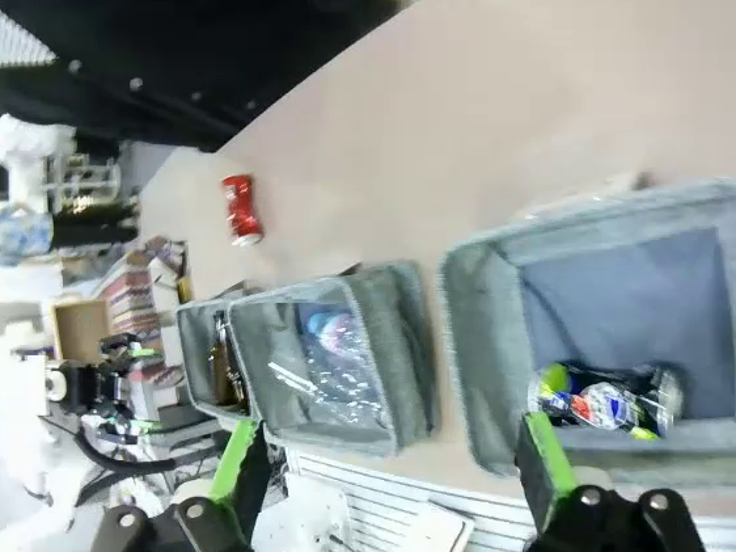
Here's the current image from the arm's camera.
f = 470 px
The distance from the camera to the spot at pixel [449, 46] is 49 cm.
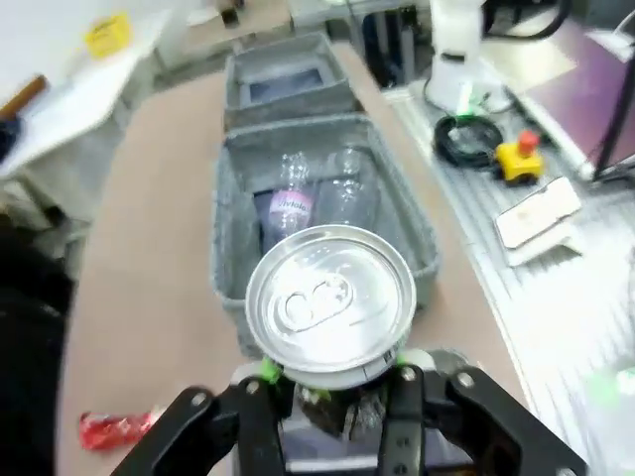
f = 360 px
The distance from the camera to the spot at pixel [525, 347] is 46 cm.
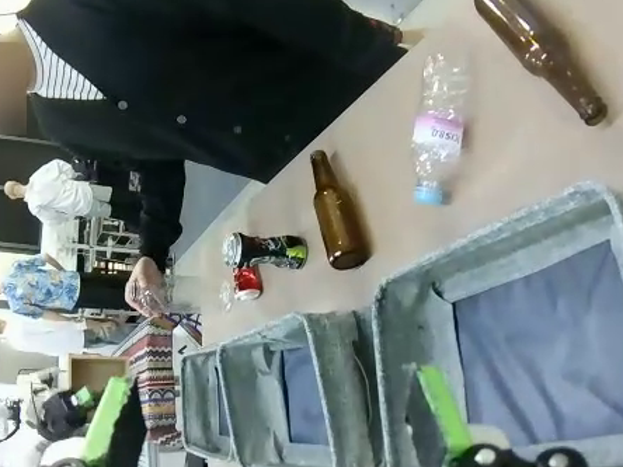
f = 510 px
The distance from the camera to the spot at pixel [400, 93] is 66 cm.
